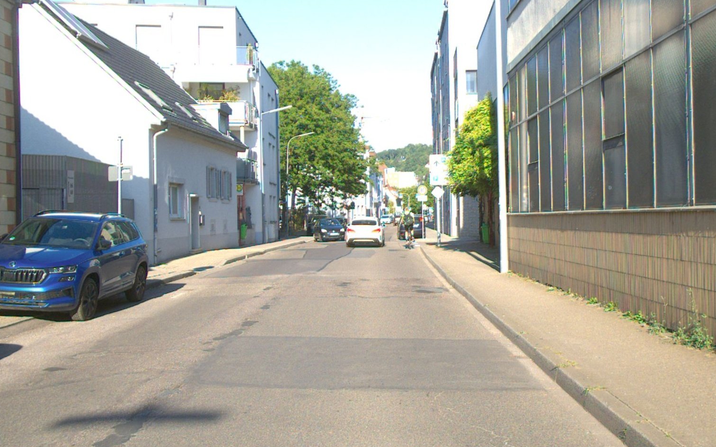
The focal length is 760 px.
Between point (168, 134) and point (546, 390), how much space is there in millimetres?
22230

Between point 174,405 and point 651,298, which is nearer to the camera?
point 174,405

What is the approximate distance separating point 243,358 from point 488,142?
1765cm

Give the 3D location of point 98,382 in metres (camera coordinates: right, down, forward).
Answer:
(-2.60, 1.52, 7.78)

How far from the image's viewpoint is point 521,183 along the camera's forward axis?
17190mm

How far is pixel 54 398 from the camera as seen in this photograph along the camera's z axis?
707cm

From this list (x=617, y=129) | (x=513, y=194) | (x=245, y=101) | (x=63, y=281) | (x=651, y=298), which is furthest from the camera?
(x=245, y=101)

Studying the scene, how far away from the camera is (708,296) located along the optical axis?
7818 millimetres

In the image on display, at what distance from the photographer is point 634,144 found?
1004 cm

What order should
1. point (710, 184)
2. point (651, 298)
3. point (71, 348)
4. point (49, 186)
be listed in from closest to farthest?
point (710, 184) → point (651, 298) → point (71, 348) → point (49, 186)

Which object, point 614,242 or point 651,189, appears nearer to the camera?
point 651,189

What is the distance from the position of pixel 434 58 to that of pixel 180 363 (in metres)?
58.6

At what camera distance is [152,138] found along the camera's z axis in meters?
25.7

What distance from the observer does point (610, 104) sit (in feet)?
36.3

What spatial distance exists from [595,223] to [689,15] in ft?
12.8

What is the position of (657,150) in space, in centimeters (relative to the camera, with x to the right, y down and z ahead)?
(364, -85, 917)

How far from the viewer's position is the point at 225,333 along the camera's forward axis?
10499mm

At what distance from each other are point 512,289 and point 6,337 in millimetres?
8598

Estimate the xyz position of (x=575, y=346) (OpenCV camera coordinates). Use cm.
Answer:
(245, 133, 855)

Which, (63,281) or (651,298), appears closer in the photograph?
(651,298)

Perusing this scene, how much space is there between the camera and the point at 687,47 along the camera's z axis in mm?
8295

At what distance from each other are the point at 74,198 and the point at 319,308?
33.0ft

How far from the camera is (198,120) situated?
32.5m
